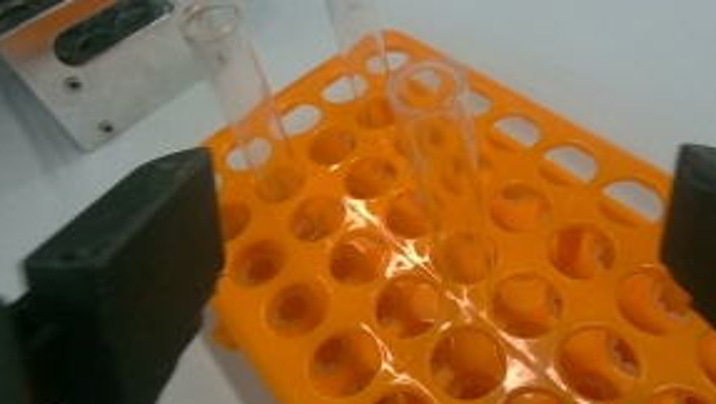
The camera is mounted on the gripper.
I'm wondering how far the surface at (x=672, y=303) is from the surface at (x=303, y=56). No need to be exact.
24 centimetres

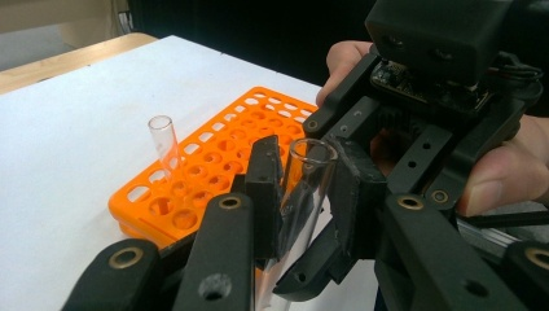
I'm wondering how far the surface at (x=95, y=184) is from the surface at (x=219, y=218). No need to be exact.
27 centimetres

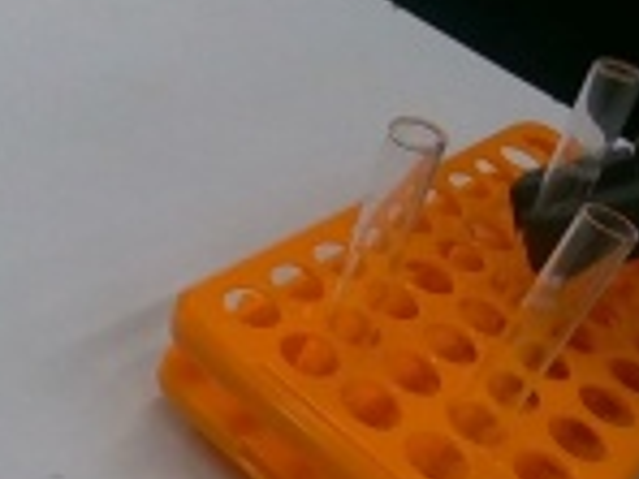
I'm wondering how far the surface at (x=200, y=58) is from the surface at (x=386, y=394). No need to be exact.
28 centimetres

